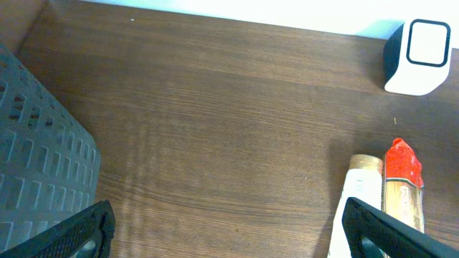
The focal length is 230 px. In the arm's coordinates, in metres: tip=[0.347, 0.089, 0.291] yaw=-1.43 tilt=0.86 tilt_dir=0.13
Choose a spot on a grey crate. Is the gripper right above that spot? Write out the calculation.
Grey crate: pixel (36, 158)
Going straight down, the gripper lands at: (225, 224)
Offset right in the image: about -0.201 m
Offset up in the image: about 0.058 m
Image right, in the arm's axes = (cos(yaw), sin(yaw)) = (cos(-1.43), sin(-1.43)) = (0.140, -0.990)
Image up, in the arm's axes = (-sin(yaw), cos(yaw)) = (0.990, 0.140)
Move = offset right * image right + offset up * image up = -0.201 * (0.140, -0.990) + 0.058 * (0.990, 0.140) = (0.029, 0.207) m
New position = tip + move = (0.347, 0.089) + (0.029, 0.207) = (0.376, 0.296) m
Distance to move = sqrt(0.029^2 + 0.207^2) = 0.209 m
Lined up (within 0.02 m)? 0.209 >= 0.02, so no
